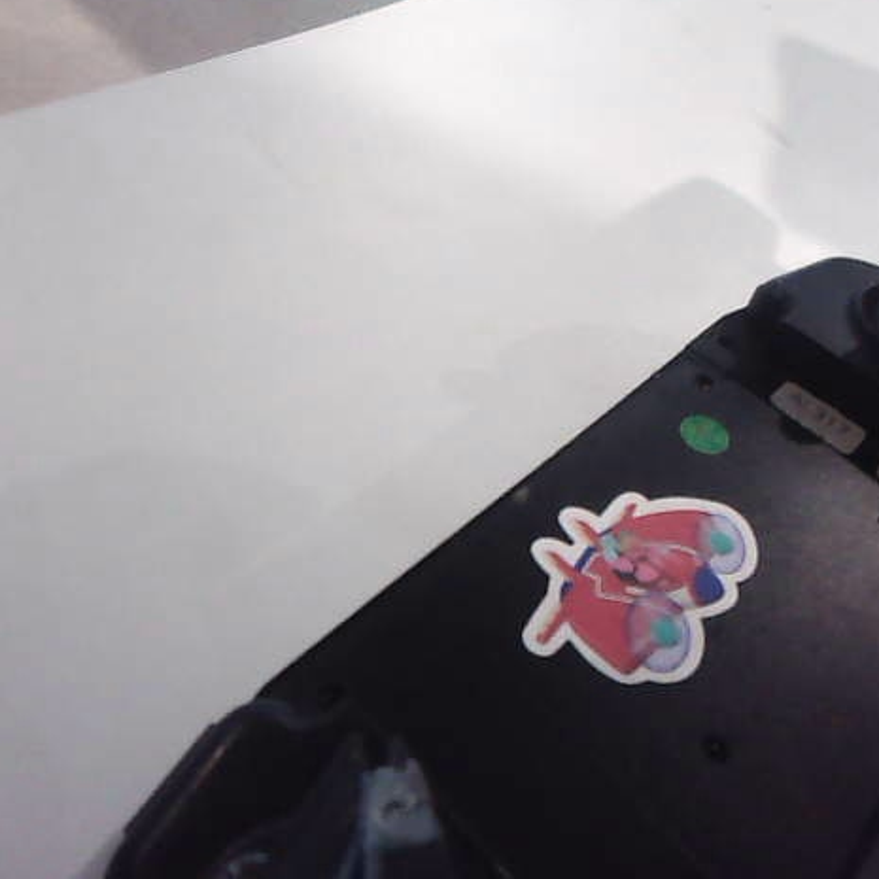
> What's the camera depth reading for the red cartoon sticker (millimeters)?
Estimated at 151 mm.
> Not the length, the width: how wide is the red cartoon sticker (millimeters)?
I'd estimate 34 mm.
